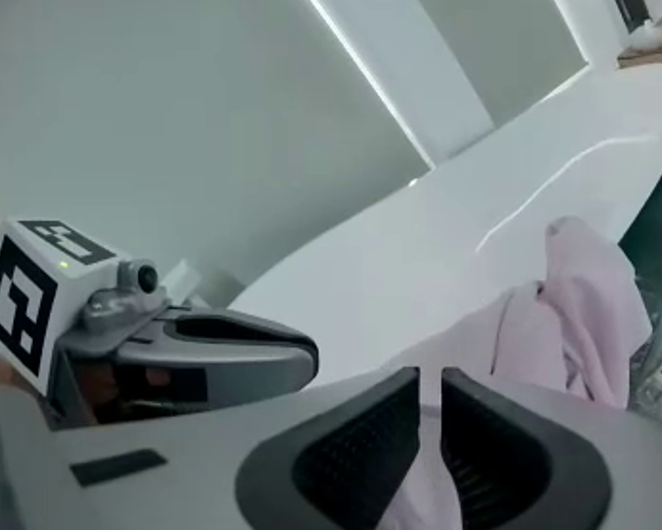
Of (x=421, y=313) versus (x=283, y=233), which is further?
(x=283, y=233)

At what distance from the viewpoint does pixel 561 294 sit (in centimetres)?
15.0

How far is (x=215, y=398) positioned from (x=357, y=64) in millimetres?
1017

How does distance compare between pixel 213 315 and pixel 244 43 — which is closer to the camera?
pixel 213 315

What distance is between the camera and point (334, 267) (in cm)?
77.0

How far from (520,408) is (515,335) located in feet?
0.340

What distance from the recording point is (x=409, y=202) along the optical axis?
77.5 centimetres

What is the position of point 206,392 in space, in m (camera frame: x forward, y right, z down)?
(0.148, -0.065, 0.064)

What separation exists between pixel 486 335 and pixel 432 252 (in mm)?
654

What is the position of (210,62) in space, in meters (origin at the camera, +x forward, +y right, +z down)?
(0.840, -0.436, -0.628)

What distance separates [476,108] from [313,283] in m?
0.715

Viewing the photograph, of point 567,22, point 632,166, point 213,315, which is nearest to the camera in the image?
point 213,315

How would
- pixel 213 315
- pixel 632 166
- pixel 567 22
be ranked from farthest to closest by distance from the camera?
pixel 567 22, pixel 632 166, pixel 213 315

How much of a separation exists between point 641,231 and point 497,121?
0.669 meters

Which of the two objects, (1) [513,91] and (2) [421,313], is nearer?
(2) [421,313]

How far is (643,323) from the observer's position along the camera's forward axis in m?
0.130

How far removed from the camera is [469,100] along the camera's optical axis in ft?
2.395

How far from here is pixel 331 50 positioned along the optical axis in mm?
832

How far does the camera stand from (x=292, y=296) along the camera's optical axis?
2.364 ft

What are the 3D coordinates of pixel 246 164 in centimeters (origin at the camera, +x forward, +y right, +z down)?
(95.5, -28.9, -32.2)

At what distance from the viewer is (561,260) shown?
0.165m

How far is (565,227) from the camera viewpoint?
182 millimetres

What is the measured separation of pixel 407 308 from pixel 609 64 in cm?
138.0
